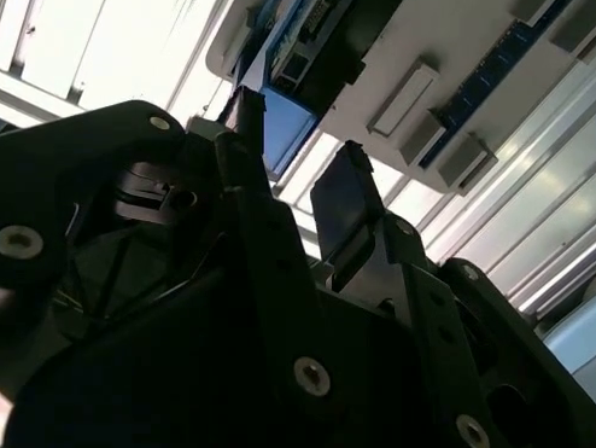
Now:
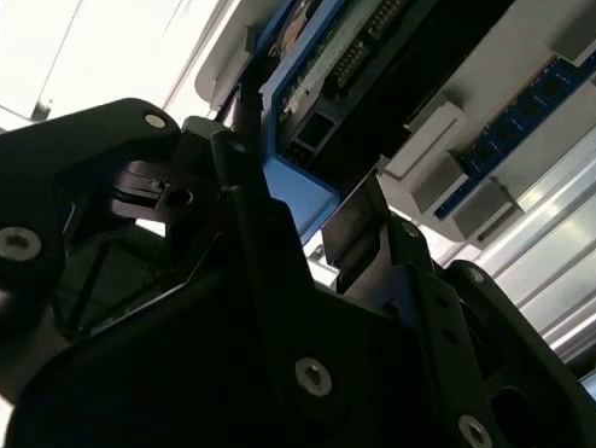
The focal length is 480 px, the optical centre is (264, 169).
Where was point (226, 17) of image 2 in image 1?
[229, 1]
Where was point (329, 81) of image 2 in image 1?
[303, 30]
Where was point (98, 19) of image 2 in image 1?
[121, 9]
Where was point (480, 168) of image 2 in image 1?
[456, 121]
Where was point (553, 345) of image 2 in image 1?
[541, 290]
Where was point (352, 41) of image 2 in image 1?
out of view
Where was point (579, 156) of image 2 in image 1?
[547, 110]
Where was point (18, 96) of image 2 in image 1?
[55, 80]
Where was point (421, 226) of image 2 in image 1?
[411, 181]
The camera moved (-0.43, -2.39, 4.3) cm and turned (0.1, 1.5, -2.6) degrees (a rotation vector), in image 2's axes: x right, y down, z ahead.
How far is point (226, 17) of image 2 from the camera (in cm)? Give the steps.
In image 1: (229, 1)
Lens distortion: small
Without the rotation = (229, 1) rotated by (-0.1, -1.5, 2.6) degrees = (224, 0)
Parallax in y = 0 - 17 = -17 px
Pixels from centre = 0 - 169 = -169 px
Depth = (focal length * move down - pixels from centre * move ahead) / parallax = (480 * (-2.39) - (-169) * 4.3) / (-17) = (-1147.2 - (-726.7)) / (-17) = -420.5 / (-17) = 24.7 cm
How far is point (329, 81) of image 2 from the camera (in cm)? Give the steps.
In image 1: (303, 30)
Lens distortion: small
Without the rotation = (303, 30) rotated by (-0.1, -1.5, 2.6) degrees = (297, 33)
Parallax in y = 33 - 81 = -48 px
Pixels from centre = 33 - 169 = -136 px
Depth = (focal length * move down - pixels from centre * move ahead) / parallax = (480 * (-2.39) - (-136) * 4.3) / (-48) = (-1147.2 - (-584.8)) / (-48) = -562.4 / (-48) = 11.7 cm
